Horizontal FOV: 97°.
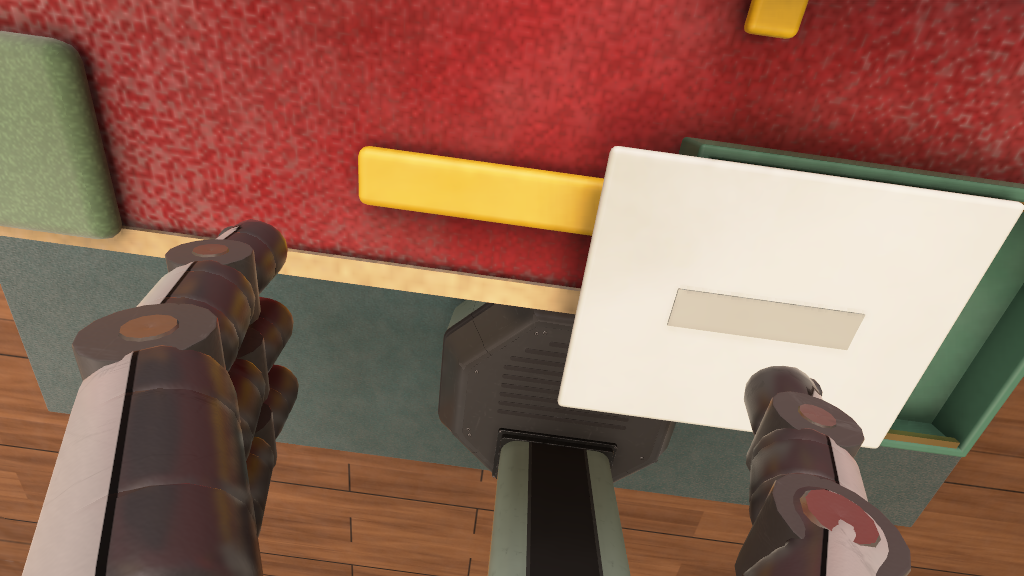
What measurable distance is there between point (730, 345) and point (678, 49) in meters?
0.14

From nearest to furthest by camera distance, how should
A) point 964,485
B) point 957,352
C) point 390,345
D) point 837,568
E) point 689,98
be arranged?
point 837,568 < point 689,98 < point 957,352 < point 390,345 < point 964,485

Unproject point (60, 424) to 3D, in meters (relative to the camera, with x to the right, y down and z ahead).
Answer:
(-1.375, 0.416, 1.393)

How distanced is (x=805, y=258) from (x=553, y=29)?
15.6cm

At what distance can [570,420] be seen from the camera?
3.099 feet

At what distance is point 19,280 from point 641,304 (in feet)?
5.35

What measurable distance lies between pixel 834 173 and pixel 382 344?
1.12 meters

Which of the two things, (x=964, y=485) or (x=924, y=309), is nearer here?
(x=924, y=309)

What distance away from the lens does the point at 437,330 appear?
117.0 cm

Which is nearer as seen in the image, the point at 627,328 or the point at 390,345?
the point at 627,328

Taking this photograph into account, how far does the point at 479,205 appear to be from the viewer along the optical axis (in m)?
0.23

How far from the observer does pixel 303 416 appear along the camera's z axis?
4.302 feet

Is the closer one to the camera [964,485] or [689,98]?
[689,98]

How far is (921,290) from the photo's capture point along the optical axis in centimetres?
21.3

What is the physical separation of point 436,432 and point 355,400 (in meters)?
0.24

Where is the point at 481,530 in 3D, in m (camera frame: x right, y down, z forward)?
(-0.100, 0.792, 1.493)

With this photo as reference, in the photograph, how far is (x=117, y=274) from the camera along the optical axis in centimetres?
114.9

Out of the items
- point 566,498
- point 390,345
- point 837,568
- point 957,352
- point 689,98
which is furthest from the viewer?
point 390,345

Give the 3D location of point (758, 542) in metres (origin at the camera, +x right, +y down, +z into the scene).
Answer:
(0.045, 0.047, 0.084)

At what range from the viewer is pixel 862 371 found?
0.23m

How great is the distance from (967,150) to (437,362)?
1105 mm

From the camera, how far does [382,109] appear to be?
0.23 metres

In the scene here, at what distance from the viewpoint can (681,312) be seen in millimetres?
222
